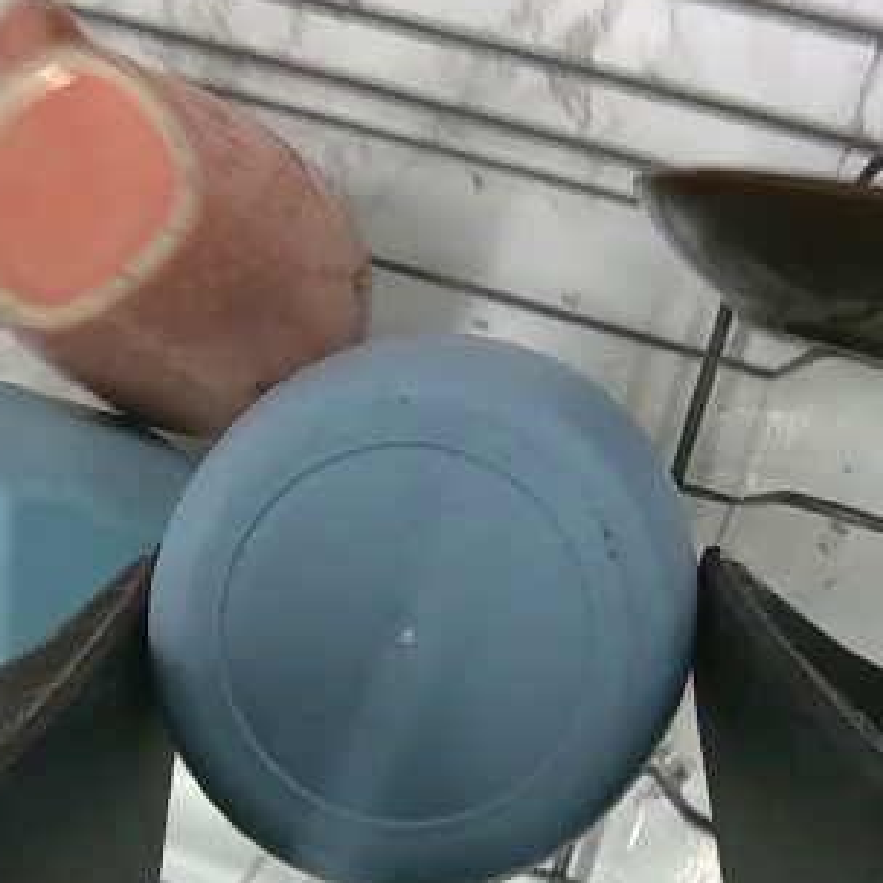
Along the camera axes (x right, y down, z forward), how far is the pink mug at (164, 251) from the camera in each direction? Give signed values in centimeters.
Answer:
(-4.6, -2.8, 17.8)
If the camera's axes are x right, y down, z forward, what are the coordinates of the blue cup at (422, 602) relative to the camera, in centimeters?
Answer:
(-0.4, 1.7, 11.1)
